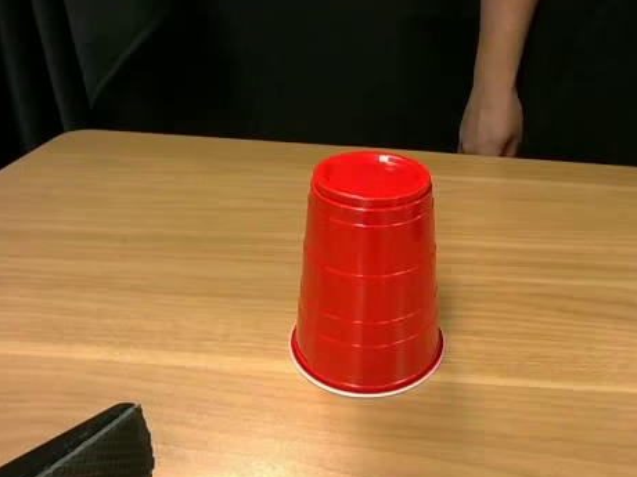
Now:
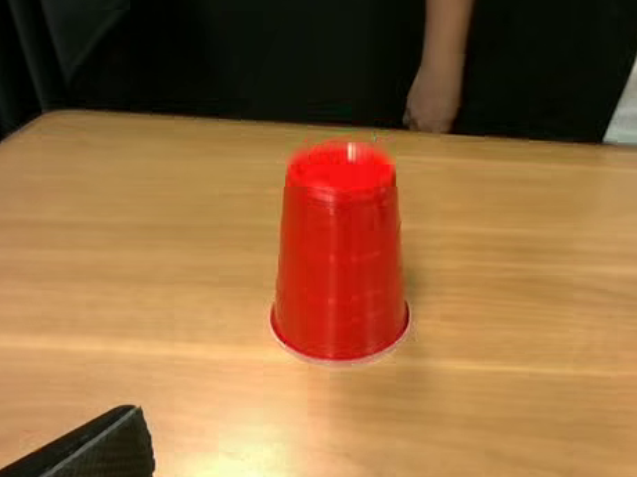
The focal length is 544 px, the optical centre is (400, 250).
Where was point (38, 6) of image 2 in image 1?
[64, 29]
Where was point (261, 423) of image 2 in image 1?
[271, 438]
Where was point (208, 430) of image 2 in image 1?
[214, 444]
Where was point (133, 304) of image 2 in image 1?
[141, 314]
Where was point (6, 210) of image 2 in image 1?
[17, 221]
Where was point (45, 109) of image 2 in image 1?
[66, 130]
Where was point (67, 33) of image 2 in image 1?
[90, 56]
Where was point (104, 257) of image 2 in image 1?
[113, 267]
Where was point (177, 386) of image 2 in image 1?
[183, 397]
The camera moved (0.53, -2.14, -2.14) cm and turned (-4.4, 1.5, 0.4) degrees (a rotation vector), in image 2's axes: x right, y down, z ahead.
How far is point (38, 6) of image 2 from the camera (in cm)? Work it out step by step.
In image 1: (64, 29)
Lens distortion: too large to triangulate
Estimated depth ≈ 61.2 cm
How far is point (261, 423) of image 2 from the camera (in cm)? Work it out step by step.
In image 1: (271, 438)
Lens distortion: small
With the camera's turn undone = (271, 438) rotated by (4.4, -1.5, -0.4) degrees = (260, 394)
Shift in y = 394 - 423 = -29 px
Pixels from centre = 394 - 250 = 144 px
Depth = (focal length * move down - pixels from centre * move ahead) / shift = (544 * (-2.14) - 144 * (-2.14)) / (-29) = (-1164.16 - (-308.16)) / (-29) = -856 / (-29) = 29.5 cm
